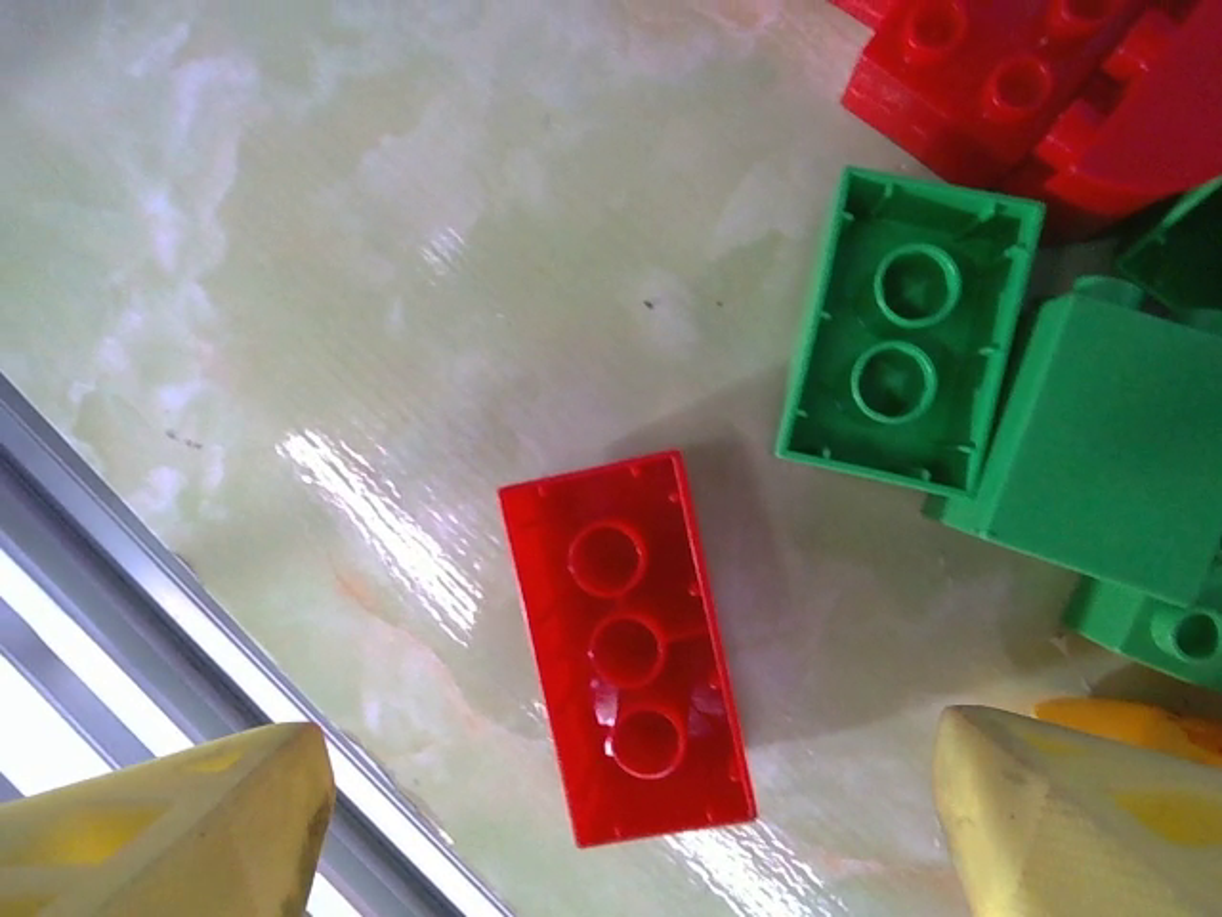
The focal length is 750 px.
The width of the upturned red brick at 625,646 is 3 centimetres.
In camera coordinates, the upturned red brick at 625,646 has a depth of 13 centimetres.
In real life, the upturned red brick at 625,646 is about 6 centimetres long.
